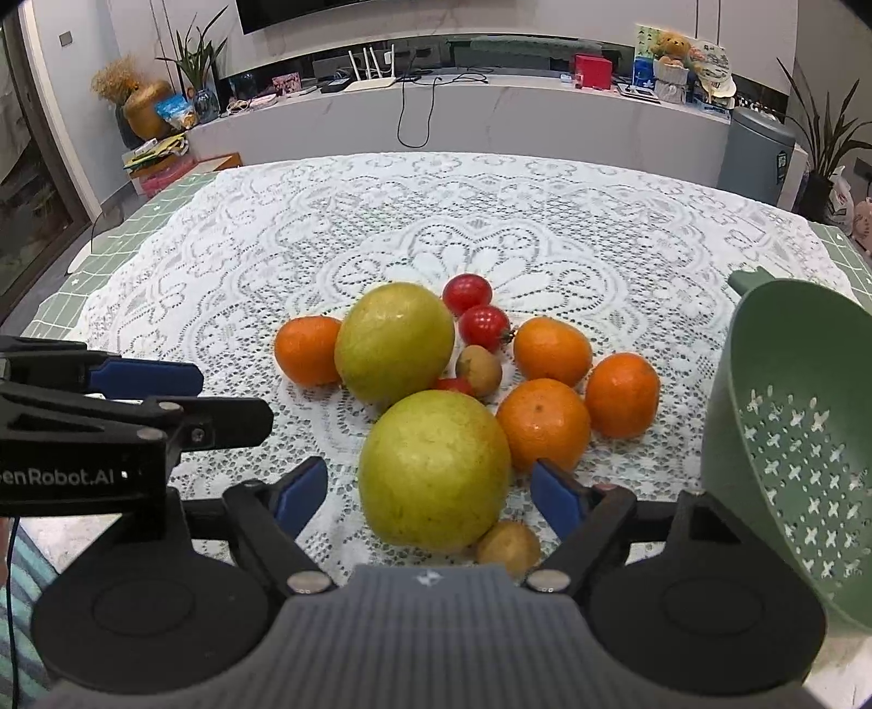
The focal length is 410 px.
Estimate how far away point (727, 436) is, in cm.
12.1
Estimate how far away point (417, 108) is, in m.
1.32
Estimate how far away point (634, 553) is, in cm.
15.1
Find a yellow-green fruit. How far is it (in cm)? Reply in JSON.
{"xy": [434, 471], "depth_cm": 14.5}
